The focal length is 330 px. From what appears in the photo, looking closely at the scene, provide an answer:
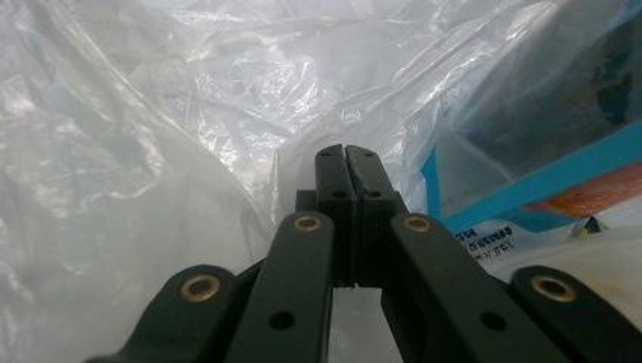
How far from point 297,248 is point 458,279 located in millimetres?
31

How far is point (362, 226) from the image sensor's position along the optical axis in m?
0.087

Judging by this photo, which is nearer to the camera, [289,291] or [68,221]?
[289,291]

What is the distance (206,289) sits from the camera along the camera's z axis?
6.1 centimetres

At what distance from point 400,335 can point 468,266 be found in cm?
2.6

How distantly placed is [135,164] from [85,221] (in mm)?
32

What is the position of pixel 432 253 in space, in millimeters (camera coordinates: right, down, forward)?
(23, 15, 67)

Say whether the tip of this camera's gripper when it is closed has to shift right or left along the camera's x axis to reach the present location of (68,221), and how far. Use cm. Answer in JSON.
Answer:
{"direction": "left", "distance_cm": 11.2}

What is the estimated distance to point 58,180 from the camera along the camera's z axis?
0.464ft

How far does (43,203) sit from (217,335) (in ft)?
0.431

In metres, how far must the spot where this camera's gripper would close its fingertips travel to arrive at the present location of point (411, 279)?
0.050

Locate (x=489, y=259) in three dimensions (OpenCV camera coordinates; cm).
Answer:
(6.3, 2.9, 12.1)

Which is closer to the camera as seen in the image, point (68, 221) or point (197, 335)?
point (197, 335)

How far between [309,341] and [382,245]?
42 millimetres

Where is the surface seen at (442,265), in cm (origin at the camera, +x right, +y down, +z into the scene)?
(2.4, 1.6, 6.3)

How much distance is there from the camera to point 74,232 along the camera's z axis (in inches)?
5.43

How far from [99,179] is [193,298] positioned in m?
0.120

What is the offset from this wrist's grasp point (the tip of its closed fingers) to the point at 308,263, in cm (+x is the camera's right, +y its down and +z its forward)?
(-0.7, 2.1, -4.3)

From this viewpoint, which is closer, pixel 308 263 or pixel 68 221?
pixel 308 263

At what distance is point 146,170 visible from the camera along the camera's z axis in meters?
0.153

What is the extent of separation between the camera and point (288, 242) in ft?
0.233

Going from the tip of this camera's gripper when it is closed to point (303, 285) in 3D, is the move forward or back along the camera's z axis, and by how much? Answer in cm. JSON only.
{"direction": "back", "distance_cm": 4.8}

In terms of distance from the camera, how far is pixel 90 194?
14.4cm

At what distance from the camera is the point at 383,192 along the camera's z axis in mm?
88

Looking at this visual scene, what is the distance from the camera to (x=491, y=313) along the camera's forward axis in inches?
2.04
